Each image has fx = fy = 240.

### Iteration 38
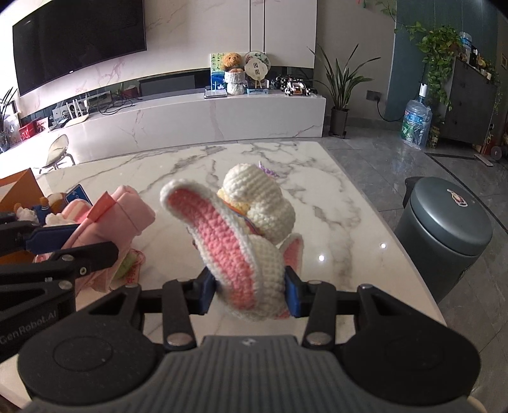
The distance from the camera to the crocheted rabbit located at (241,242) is 10.8 cm.
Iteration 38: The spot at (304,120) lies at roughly 154.6 cm from the camera.

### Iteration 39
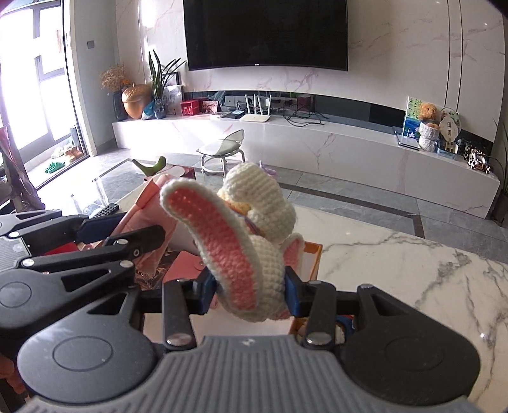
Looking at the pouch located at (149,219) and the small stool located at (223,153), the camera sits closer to the pouch.
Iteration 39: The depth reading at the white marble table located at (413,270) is 37.3 cm.
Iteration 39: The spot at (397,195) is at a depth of 129.2 cm.
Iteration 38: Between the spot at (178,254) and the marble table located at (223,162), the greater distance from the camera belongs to the marble table located at (223,162).
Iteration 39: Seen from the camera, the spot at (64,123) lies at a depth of 266.7 cm.
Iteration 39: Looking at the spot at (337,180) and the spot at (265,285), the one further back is the spot at (337,180).
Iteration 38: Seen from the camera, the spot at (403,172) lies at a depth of 133.0 cm.
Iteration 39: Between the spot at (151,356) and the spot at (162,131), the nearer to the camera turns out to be the spot at (151,356).
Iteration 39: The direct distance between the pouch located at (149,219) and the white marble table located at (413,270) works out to 45.2 cm.
